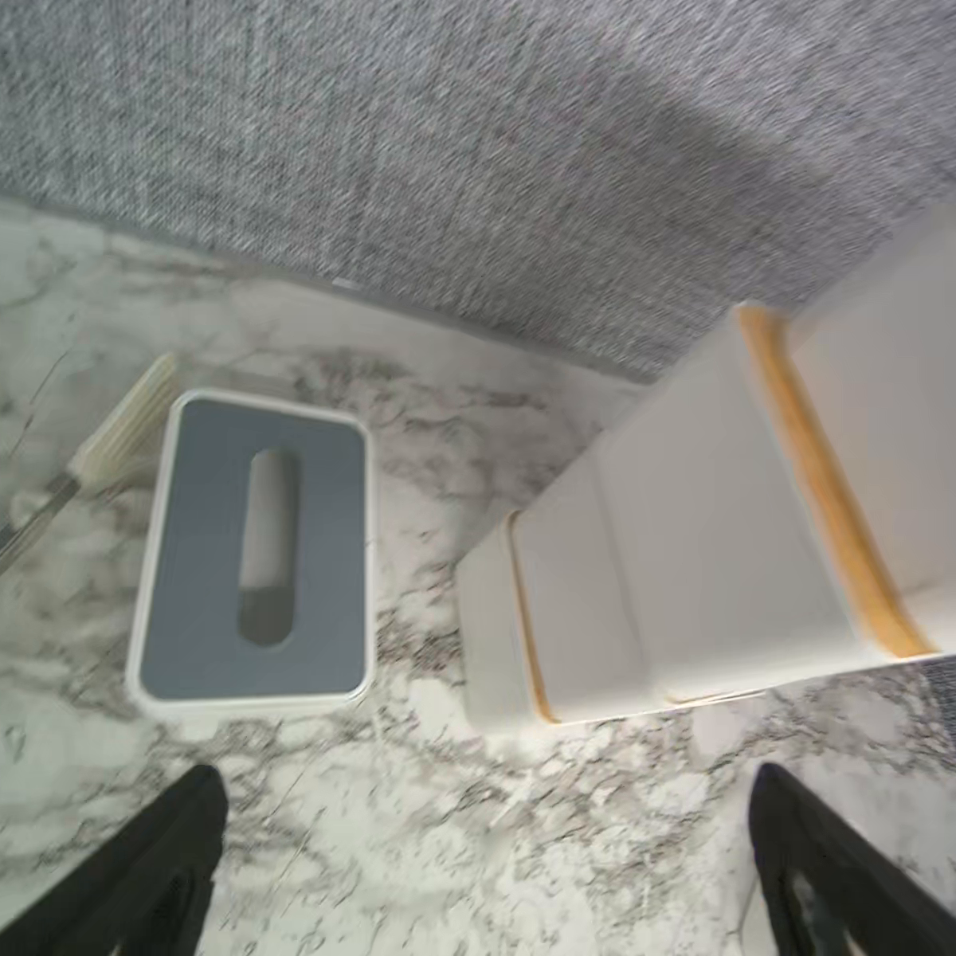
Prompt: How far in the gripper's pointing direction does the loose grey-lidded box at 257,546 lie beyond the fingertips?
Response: About 20.5 centimeters along the axis.

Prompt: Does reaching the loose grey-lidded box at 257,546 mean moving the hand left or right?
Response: Left, no doubt.

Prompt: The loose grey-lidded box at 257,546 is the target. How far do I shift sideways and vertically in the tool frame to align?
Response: It's 13.0 centimeters to the left and 8.4 centimeters down in the gripper's frame.

